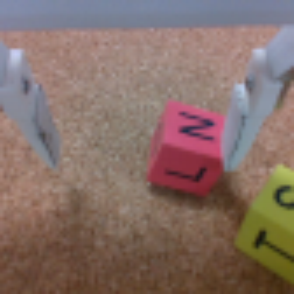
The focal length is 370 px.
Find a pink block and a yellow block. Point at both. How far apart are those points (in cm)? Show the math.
Pink block: pixel (187, 152), depth ~ 18.2 cm
Yellow block: pixel (264, 232), depth ~ 17.0 cm
Offset in the image plane ~ 5.0 cm
Depth offset = 18.2 - 17.0 = 1.2 cm
Distance = sqrt(offset in the image plane**2 + depth offset**2) = sqrt(5.0**2 + 1.2**2) = 5.1 cm
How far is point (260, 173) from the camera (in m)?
0.225
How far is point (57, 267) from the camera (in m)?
0.177
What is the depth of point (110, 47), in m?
0.306
